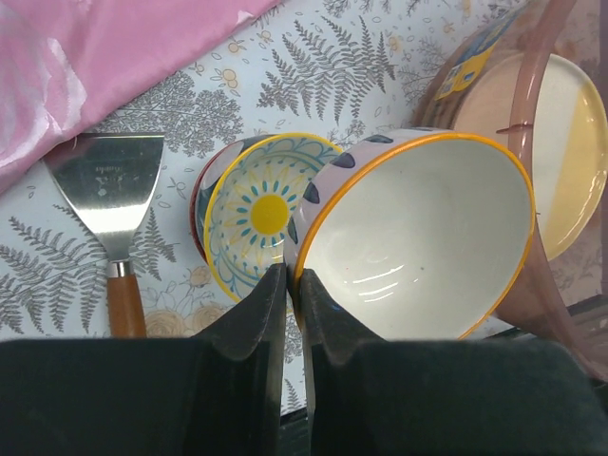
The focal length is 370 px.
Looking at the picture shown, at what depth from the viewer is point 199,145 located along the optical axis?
315 millimetres

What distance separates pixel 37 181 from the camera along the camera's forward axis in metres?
0.27

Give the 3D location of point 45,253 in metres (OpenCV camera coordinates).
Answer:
(-0.188, 0.016, 0.276)

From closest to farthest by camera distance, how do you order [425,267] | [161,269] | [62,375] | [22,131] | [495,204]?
[62,375]
[495,204]
[425,267]
[22,131]
[161,269]

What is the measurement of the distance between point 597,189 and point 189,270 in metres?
0.43

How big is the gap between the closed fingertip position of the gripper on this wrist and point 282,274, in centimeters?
1.6

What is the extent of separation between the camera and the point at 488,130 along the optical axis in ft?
0.91

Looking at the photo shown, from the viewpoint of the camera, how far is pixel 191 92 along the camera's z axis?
30.9 cm

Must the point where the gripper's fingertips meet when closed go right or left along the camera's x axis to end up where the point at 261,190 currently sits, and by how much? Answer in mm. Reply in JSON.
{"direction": "left", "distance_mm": 25}

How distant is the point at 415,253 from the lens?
18.8 centimetres

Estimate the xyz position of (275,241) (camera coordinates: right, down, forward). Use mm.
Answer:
(-16, 8, 294)

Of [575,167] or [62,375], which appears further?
[575,167]

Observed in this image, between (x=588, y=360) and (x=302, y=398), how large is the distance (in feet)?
0.81

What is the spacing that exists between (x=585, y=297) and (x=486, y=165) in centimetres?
55.4

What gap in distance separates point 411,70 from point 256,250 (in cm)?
26.7

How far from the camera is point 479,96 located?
319mm

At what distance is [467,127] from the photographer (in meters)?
0.33

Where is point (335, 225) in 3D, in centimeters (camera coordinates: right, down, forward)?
(1.8, -0.3, 17.4)

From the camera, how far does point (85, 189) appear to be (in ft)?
0.92

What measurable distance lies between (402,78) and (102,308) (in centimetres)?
36.1

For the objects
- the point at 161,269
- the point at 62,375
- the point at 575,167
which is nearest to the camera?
the point at 62,375

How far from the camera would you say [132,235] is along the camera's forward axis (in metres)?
0.29

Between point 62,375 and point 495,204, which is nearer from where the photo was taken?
point 62,375

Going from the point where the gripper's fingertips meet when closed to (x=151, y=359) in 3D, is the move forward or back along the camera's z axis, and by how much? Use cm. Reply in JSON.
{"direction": "back", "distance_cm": 11.7}

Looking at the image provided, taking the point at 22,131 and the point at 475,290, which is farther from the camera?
the point at 22,131

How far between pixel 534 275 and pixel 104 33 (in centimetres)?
35.7

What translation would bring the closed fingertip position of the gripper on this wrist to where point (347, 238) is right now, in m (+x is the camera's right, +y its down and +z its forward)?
(0.026, -0.014, 0.030)
